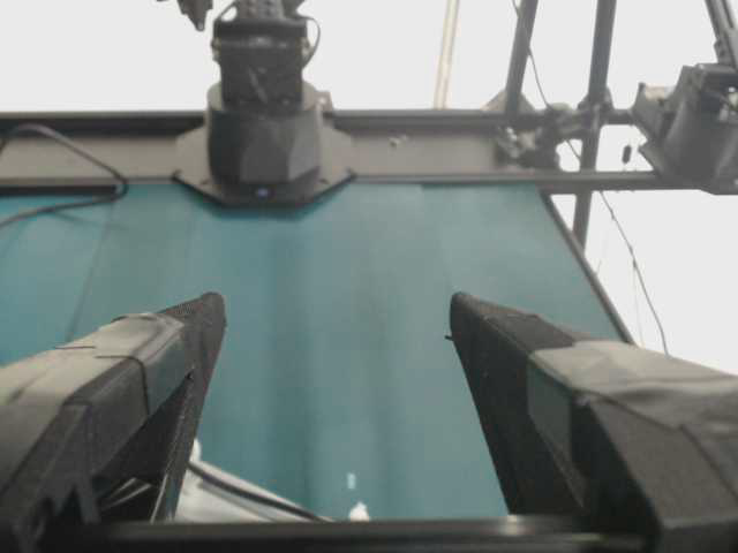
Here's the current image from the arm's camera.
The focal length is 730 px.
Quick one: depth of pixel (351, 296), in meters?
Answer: Roughly 0.659 meters from the viewpoint.
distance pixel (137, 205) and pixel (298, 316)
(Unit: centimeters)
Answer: Straight line: 24.7 centimeters.
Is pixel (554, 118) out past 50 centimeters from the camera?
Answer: Yes
